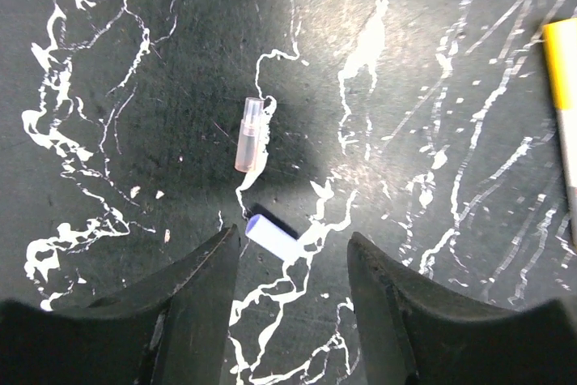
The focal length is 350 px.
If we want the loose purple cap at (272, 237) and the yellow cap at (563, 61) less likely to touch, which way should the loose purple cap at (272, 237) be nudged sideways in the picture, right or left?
Left.

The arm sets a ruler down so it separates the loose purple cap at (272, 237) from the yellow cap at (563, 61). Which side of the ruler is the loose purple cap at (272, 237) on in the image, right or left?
Left.

